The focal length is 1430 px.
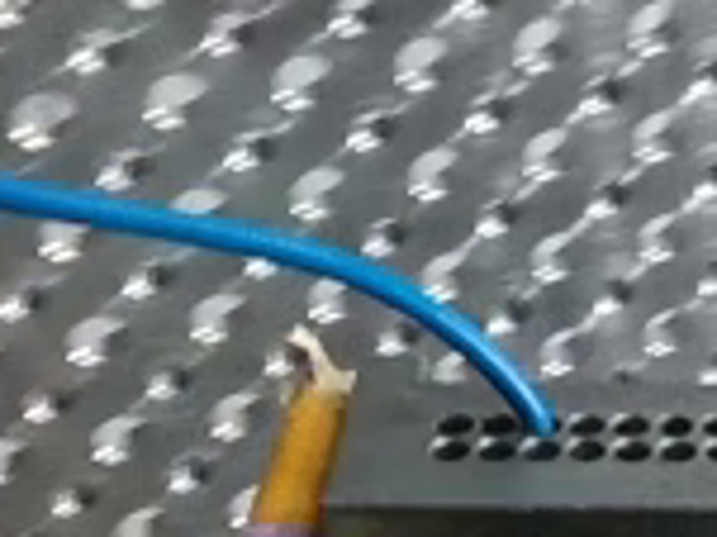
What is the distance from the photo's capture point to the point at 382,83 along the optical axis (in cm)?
23.5

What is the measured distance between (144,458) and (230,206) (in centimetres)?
5.0

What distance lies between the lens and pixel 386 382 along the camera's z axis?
126mm

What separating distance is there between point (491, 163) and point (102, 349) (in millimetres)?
73

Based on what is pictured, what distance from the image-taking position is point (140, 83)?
0.760ft

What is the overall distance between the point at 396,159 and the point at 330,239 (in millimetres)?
19

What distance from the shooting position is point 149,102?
23.2 centimetres

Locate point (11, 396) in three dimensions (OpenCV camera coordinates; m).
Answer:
(-0.058, 0.021, 0.254)

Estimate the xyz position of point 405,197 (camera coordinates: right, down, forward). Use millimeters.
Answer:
(8, -12, 245)

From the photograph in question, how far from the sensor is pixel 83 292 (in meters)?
0.25

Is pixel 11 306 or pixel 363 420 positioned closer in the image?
pixel 363 420

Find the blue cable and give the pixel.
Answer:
(35, 192)

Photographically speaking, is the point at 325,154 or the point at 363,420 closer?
the point at 363,420

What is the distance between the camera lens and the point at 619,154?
0.24 metres

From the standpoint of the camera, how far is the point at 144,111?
9.19 inches

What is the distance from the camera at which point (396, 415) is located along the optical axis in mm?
122

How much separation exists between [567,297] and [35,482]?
98mm

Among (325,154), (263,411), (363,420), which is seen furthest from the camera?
(263,411)
